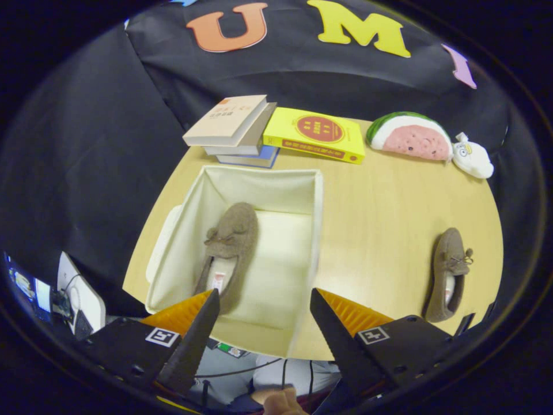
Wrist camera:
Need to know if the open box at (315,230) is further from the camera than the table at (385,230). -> no
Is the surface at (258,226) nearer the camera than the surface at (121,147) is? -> yes
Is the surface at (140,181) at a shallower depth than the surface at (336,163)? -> no
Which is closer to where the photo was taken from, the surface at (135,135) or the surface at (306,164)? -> The nearer one is the surface at (306,164).
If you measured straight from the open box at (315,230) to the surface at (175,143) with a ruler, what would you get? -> ~955 millimeters
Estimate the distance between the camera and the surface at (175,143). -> The camera is 832 millimeters from the surface at (175,143).
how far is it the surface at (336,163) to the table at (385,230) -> I get 239 millimeters.
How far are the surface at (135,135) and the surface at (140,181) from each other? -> Roughly 259 millimeters in a straight line.
